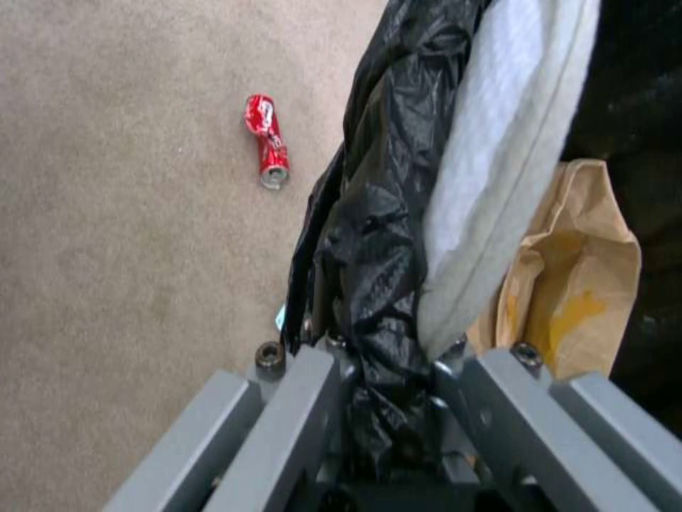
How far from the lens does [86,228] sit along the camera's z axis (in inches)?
18.36

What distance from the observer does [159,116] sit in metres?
0.579

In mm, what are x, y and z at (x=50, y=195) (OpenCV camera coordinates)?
(-385, -57, 456)

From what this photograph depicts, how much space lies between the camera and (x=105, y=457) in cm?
39.9

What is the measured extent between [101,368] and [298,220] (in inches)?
14.12

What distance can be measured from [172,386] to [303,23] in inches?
28.36

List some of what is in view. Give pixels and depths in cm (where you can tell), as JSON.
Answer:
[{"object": "black liner", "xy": [370, 234]}, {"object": "crushed red can", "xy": [268, 141], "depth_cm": 63.8}]

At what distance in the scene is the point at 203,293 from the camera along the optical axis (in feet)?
1.716

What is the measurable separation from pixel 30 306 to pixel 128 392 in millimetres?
133

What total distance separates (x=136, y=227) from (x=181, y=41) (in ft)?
1.025

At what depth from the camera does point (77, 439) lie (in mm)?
390

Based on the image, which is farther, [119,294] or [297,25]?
[297,25]

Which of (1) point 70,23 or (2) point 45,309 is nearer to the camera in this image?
(2) point 45,309

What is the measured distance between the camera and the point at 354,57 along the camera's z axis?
3.142ft

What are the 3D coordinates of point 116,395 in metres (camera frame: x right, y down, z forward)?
(-0.277, 0.130, 0.424)

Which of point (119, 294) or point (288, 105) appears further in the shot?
point (288, 105)

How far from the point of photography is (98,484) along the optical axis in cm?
38.7

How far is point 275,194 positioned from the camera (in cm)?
65.8
